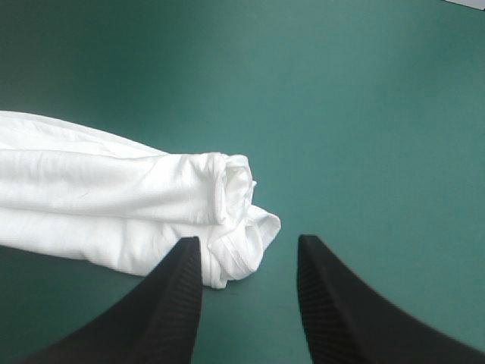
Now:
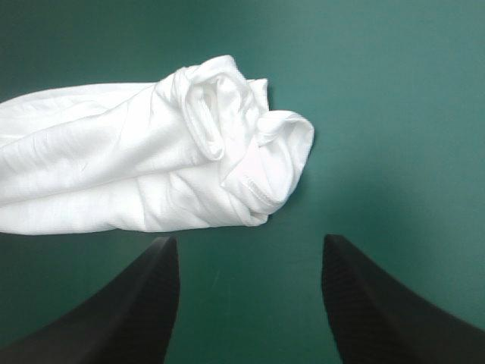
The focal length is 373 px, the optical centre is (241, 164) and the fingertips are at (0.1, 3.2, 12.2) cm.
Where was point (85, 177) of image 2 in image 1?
[80, 203]
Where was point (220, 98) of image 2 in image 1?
[233, 183]
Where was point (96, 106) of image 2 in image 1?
[106, 150]
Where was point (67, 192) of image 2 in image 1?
[45, 211]
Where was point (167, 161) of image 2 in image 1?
[171, 213]
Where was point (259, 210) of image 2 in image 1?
[232, 274]
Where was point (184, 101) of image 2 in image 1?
[220, 176]
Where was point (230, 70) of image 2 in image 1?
[247, 166]
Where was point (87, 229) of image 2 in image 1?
[53, 251]
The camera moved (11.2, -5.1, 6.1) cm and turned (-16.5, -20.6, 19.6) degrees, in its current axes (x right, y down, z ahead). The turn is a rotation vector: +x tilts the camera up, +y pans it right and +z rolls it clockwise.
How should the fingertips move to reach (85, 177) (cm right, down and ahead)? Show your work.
Same point in image 1: (80, 203)
Lens distortion: small
With the camera's turn undone = (80, 203) rotated by (16.5, 20.6, -19.6) degrees = (224, 123)
Shift in x = 224 - 85 = 139 px
Pixels from centre = 224 - 241 = -17 px
Depth = (focal length × move right - pixels from centre × move ahead) / shift = (373 × 11.2 - (-17) × 6.1) / 139 = (4177.6 - (-103.7)) / 139 = 4281.3 / 139 = 30.8 cm
Right of the camera = (x - centre x) × depth / focal length = (85 - 241) × 30.8 / 373 = -12.9 cm
Down from the camera = (y - centre y) × depth / focal length = (177 - 164) × 30.8 / 373 = 1.1 cm
From the fingertips = (right, down, depth) - fingertips = (-12.9, 1.1, 30.8) - (0.1, 3.2, 12.2) = (-13.0, -2.1, 18.6) cm
If I closed now, would that point be between the fingertips? no
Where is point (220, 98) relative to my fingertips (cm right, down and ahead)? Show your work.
Same point in image 1: (233, 183)
Lens distortion: small
With the camera's turn undone = (233, 183) rotated by (16.5, 20.6, -19.6) degrees = (360, 50)
Shift in x = 360 - 220 = 140 px
Pixels from centre = 360 - 241 = 119 px
Depth = (focal length × move right - pixels from centre × move ahead) / shift = (373 × 11.2 - 119 × 6.1) / 140 = (4177.6 - 725.9) / 140 = 3451.7 / 140 = 24.7 cm
Right of the camera = (x - centre x) × depth / focal length = (220 - 241) × 24.7 / 373 = -1.4 cm
Down from the camera = (y - centre y) × depth / focal length = (98 - 164) × 24.7 / 373 = -4.4 cm
From the fingertips = (right, down, depth) - fingertips = (-1.4, -4.4, 24.7) - (0.1, 3.2, 12.2) = (-1.5, -7.6, 12.5) cm
If I closed now, would that point be between the fingertips? no
